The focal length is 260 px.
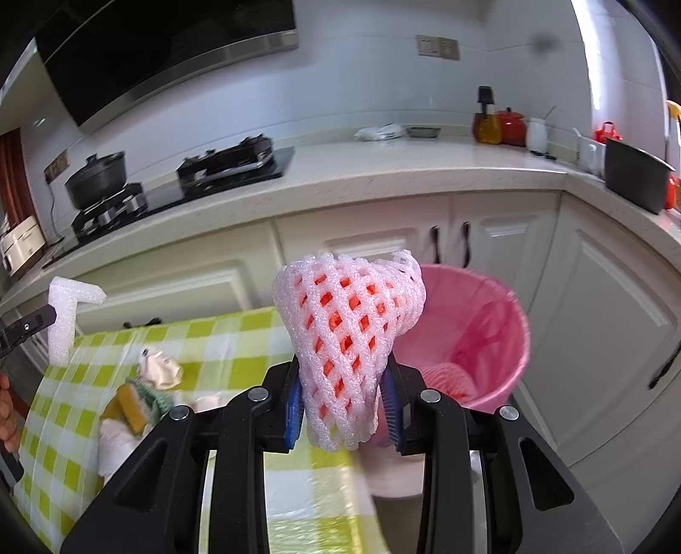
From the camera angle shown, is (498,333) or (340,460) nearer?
(340,460)

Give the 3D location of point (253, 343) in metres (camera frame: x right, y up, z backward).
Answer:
(-0.136, -0.094, -0.382)

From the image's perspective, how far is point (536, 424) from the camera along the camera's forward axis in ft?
1.77

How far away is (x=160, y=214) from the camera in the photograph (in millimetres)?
361

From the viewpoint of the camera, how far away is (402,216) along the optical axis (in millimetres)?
409

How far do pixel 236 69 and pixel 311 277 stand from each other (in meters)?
0.94

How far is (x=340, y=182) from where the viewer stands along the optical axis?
1.108 ft

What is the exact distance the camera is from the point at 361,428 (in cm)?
9.4

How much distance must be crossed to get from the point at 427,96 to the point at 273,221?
2.640ft

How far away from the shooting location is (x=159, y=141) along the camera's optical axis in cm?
70.1

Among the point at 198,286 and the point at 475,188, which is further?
the point at 198,286

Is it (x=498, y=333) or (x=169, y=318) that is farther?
(x=169, y=318)

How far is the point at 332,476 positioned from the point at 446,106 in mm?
1103

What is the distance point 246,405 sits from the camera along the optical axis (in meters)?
0.07

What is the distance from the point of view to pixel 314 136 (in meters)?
0.80

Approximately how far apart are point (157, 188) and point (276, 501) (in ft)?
2.98

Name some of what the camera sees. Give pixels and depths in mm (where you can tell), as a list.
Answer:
- pink foam fruit net [347, 345]
- bin [490, 341]: 334 mm
- crumpled white wrapper [160, 371]: 304 mm

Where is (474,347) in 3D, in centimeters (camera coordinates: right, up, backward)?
(21.2, -10.5, -37.4)
